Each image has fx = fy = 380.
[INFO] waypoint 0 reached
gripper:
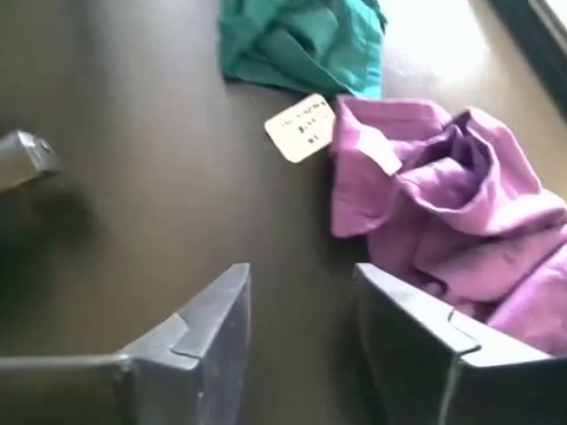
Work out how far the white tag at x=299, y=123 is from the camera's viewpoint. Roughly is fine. Approx. 28 cm.
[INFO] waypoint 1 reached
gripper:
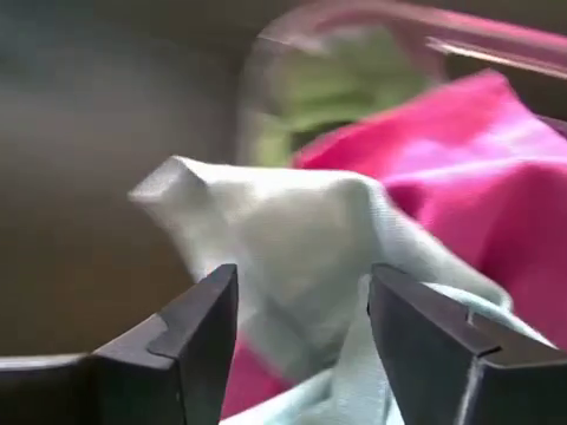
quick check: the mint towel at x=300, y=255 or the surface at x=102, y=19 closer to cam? The mint towel at x=300, y=255.
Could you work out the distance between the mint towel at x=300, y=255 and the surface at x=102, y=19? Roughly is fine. Approx. 23 cm.
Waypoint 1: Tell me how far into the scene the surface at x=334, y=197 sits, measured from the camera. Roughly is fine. Approx. 12 cm.
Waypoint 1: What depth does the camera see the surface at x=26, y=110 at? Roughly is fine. Approx. 25 cm.
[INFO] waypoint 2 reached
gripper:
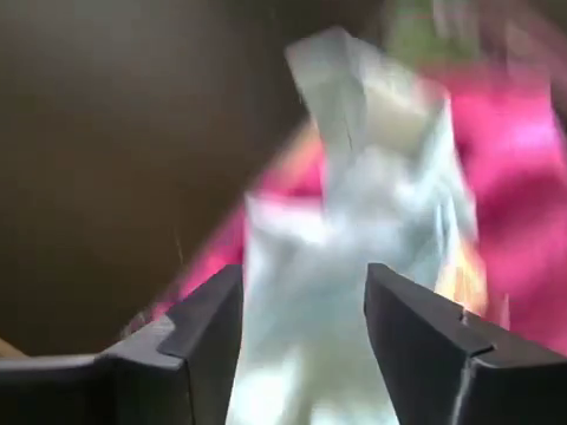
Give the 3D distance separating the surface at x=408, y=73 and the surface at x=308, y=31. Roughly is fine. Approx. 7 cm.
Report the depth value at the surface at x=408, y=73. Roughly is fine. Approx. 25 cm.
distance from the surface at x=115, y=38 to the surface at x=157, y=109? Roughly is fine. Approx. 6 cm.
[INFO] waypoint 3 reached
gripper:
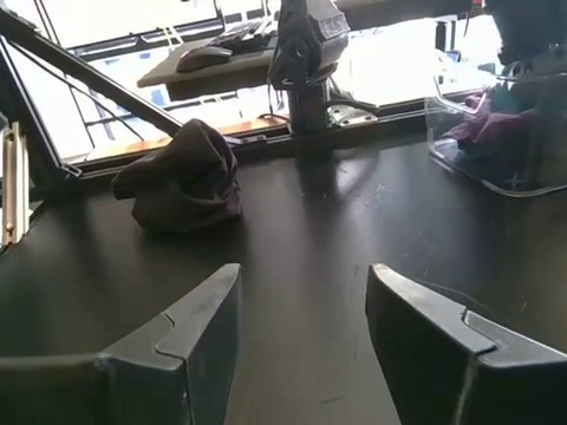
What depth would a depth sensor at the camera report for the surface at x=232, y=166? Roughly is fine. Approx. 37 cm.
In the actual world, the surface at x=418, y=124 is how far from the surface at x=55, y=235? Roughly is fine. Approx. 46 cm.
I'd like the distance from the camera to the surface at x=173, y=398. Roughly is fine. Approx. 5 cm.
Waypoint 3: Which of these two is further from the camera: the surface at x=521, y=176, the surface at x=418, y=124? The surface at x=418, y=124.
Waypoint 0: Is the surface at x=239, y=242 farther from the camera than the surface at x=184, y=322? Yes.
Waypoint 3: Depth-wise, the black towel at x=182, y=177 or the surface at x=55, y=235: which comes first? The black towel at x=182, y=177.
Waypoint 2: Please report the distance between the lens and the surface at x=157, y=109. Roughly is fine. Approx. 27 cm.
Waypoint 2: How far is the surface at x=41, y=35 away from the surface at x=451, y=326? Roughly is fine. Approx. 32 cm.
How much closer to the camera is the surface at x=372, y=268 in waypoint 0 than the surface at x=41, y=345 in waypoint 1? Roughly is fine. 14 cm.
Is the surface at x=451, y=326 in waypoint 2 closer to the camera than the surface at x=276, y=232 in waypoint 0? Yes.
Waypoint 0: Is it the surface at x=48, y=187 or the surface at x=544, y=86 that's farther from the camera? The surface at x=544, y=86.
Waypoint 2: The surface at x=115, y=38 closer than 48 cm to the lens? Yes.
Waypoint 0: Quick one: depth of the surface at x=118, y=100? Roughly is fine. Approx. 26 cm.
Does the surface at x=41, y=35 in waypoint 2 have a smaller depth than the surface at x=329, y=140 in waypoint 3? Yes.
